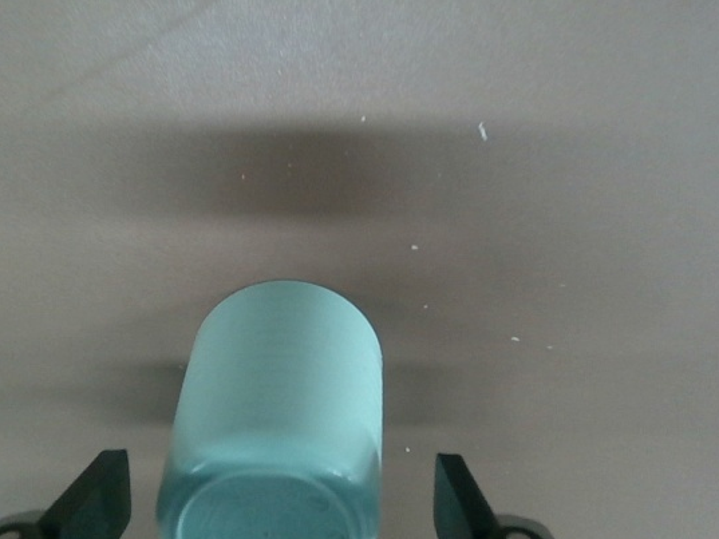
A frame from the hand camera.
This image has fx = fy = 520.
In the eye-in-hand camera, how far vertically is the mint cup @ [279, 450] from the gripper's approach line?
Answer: Roughly 26 millimetres up.
